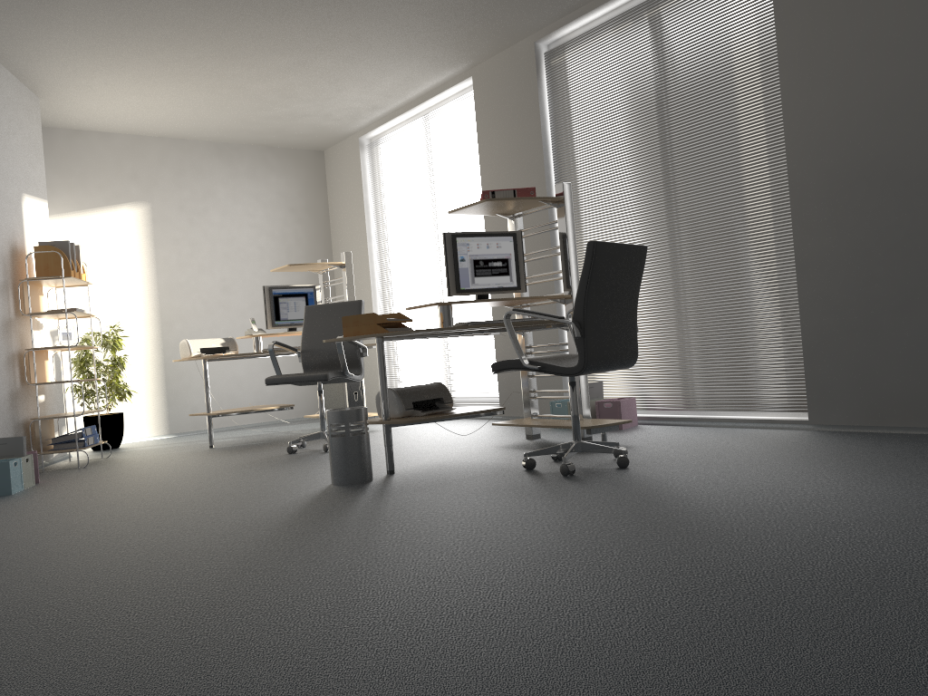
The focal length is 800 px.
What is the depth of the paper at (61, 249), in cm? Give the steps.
Edges: (34, 253), (75, 253)
True size ≈ 30.5 cm
Apparent size = 75 - 34 = 41 px
Distance from the camera = focal length * true size / apparent size = 800 * 30.5 / 41 = 595.1 cm
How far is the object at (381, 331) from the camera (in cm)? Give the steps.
Edges: (343, 334), (408, 327)
True size ≈ 35.5 cm
Apparent size = sqrt((408 - 343)^2 + (334 - 327)^2) = 65 px
Distance from the camera = focal length * true size / apparent size = 800 * 35.5 / 65 = 436.9 cm
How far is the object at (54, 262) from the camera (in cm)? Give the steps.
Edges: (34, 259), (76, 259)
True size ≈ 31.4 cm
Apparent size = 76 - 34 = 42 px
Distance from the camera = focal length * true size / apparent size = 800 * 31.4 / 42 = 598.1 cm
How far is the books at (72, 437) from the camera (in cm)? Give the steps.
Edges: (54, 448), (98, 433)
True size ≈ 35.4 cm
Apparent size = sqrt((98 - 54)^2 + (448 - 433)^2) = 46 px
Distance from the camera = focal length * true size / apparent size = 800 * 35.4 / 46 = 615.7 cm
